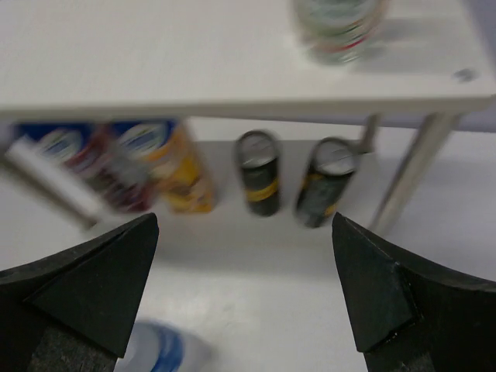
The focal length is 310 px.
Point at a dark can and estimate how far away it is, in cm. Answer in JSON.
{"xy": [257, 151], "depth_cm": 36.2}
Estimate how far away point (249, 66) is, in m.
0.232
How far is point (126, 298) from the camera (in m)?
0.116
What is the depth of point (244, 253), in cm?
51.7
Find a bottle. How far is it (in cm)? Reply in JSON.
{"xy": [336, 29], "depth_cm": 19.8}
